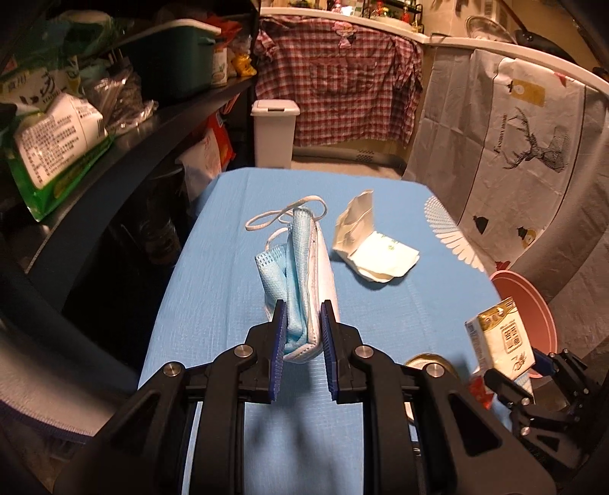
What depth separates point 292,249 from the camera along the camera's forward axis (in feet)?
0.48

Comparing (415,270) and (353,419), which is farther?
(415,270)

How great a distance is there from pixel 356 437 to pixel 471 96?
0.95m

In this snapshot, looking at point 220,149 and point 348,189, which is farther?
point 220,149

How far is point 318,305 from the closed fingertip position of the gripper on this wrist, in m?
0.01

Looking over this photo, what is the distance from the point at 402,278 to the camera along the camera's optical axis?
292mm

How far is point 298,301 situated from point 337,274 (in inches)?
6.64

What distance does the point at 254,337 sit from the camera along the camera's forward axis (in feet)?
0.28

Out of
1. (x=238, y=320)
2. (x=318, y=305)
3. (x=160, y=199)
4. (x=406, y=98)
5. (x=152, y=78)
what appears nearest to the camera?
(x=318, y=305)

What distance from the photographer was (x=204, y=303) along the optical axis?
236 millimetres

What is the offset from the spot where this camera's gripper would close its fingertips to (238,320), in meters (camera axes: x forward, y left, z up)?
(0.098, 0.068, -0.040)

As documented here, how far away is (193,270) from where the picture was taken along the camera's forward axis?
0.870 ft

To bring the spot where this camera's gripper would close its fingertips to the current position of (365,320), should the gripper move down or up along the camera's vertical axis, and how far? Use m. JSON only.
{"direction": "down", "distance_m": 0.045}

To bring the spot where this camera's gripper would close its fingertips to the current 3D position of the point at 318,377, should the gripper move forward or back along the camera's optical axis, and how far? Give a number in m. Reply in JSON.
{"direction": "forward", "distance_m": 0.064}

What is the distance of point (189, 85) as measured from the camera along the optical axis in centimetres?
32.5

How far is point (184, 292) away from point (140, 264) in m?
0.21

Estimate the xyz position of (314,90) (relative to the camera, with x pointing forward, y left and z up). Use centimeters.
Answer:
(91.8, -4.5, 74.0)

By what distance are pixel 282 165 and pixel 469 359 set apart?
0.99 metres

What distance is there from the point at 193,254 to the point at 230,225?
0.07 m

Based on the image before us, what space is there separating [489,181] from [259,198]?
659 mm

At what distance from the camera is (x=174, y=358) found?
0.19 m

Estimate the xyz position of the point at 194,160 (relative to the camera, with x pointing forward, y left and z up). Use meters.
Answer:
(0.461, 0.250, 0.199)

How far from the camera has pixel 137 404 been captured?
0.04 meters

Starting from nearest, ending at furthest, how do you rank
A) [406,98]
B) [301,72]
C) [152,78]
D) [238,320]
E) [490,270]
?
1. [238,320]
2. [152,78]
3. [490,270]
4. [301,72]
5. [406,98]

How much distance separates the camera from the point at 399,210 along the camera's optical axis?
0.41 m

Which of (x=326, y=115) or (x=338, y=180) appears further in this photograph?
(x=326, y=115)

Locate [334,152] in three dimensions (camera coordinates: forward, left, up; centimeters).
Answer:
(122.2, -16.6, 53.4)
